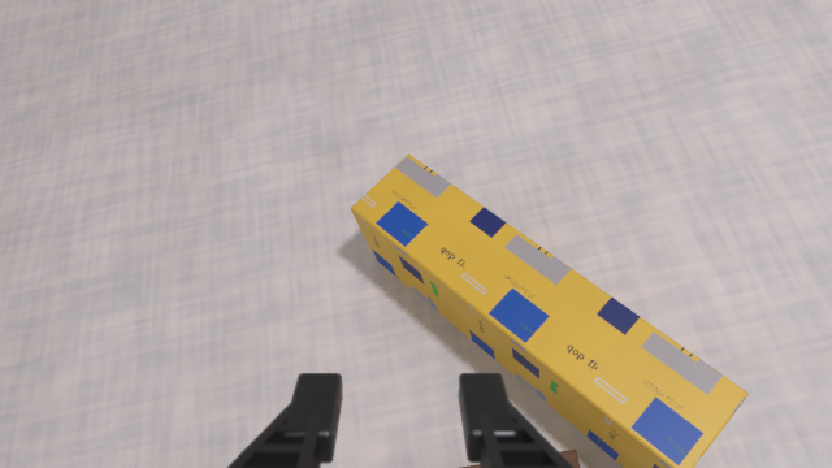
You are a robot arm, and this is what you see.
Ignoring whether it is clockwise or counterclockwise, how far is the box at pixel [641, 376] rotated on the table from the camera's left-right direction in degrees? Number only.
44
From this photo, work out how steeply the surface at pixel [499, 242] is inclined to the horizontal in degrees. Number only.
0
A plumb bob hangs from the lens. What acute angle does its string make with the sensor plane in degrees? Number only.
59
